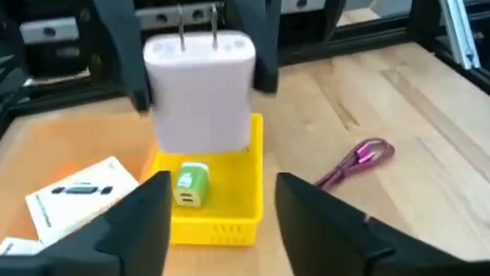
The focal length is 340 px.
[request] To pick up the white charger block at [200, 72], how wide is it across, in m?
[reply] Around 0.037 metres across.
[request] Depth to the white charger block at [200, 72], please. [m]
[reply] 0.123 metres, roughly.
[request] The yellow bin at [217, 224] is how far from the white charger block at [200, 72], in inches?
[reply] Roughly 7.8 inches.
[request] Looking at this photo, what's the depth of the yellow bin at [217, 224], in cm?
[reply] I'd estimate 29.2 centimetres.
